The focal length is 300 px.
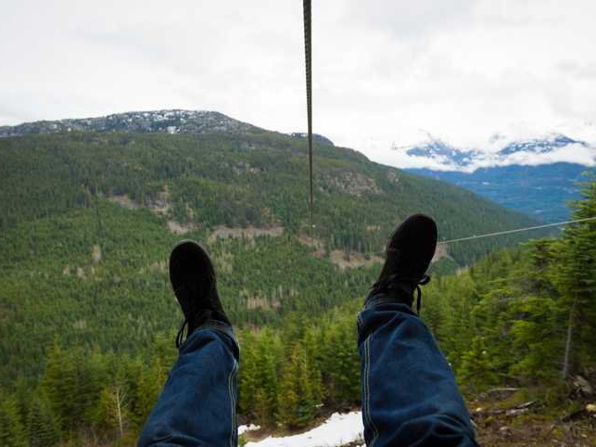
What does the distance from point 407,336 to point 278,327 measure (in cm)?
6103

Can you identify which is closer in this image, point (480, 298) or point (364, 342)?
point (364, 342)

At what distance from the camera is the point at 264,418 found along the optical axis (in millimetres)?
17376

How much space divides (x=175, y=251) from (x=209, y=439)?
1.67m

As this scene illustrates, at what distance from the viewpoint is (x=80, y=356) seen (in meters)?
19.7

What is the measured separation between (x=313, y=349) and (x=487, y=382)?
960 cm

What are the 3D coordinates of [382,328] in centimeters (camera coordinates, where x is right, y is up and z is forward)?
(48, -60, 170)

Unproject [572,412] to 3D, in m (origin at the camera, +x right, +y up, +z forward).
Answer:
(2.92, -2.01, 3.17)

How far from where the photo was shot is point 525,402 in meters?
4.42

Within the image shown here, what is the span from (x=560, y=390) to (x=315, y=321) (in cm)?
5027

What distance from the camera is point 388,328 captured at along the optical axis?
1675mm

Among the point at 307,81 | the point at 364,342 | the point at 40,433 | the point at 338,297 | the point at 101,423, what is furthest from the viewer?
the point at 338,297

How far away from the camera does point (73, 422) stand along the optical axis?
18.5 metres

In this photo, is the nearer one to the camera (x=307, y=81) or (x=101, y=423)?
(x=307, y=81)

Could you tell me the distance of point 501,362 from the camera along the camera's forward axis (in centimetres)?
1100

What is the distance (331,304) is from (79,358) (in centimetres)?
5901

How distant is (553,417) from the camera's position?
336cm

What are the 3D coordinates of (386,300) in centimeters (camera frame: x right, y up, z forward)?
(58, -51, 197)

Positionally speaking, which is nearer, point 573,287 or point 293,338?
point 573,287

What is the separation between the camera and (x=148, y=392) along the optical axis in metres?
18.1

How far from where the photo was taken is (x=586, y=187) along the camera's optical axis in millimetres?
6768

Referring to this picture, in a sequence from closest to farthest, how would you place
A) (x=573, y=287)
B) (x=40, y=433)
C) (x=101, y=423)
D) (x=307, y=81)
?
(x=307, y=81) < (x=573, y=287) < (x=40, y=433) < (x=101, y=423)

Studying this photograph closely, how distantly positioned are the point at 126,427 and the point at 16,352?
63013 millimetres
